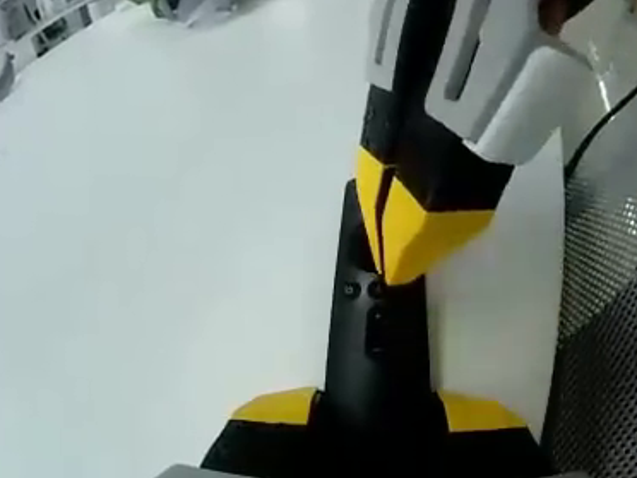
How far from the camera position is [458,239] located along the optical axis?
10.4 cm

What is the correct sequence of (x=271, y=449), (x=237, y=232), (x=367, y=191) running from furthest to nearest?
(x=237, y=232) > (x=367, y=191) > (x=271, y=449)

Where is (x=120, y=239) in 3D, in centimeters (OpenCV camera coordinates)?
(-11.4, 0.3, 18.6)

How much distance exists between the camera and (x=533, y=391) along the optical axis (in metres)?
0.11

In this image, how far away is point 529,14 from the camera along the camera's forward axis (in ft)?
0.17

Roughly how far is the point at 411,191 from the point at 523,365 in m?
0.09

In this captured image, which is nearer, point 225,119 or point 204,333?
point 204,333

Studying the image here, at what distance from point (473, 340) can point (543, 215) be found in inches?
3.11

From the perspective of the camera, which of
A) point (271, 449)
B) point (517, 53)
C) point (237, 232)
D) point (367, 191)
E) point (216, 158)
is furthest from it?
point (216, 158)

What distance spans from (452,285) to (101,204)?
0.692 ft

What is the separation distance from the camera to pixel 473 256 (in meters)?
0.15

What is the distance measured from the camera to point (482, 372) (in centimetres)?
12.3

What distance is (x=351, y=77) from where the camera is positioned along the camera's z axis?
245mm

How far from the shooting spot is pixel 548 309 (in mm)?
131

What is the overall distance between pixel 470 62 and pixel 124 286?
180mm

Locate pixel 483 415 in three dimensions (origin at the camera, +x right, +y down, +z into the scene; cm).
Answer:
(4.3, 5.0, 8.3)

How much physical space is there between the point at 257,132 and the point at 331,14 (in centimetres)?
20.1

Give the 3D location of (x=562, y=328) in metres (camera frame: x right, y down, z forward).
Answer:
(0.104, 0.042, 0.129)

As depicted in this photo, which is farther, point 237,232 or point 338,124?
point 338,124

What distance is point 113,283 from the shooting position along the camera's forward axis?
0.17 m

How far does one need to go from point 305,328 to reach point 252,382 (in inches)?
1.25

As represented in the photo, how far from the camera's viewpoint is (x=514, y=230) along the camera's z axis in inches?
6.14

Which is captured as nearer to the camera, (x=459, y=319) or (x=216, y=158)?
(x=459, y=319)
